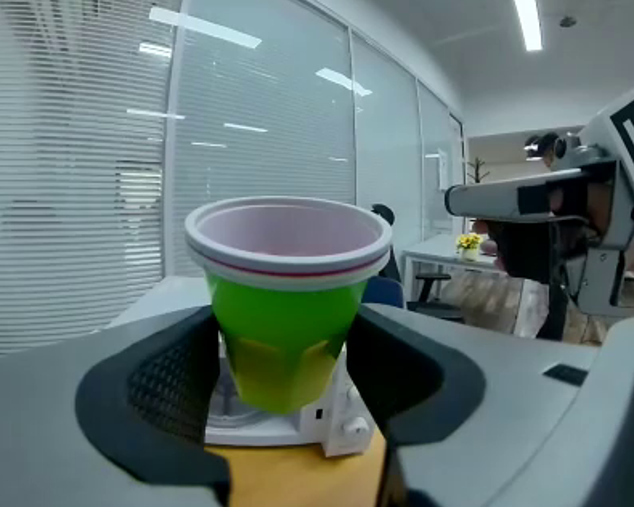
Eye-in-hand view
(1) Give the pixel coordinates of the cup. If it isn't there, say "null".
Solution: (286, 310)
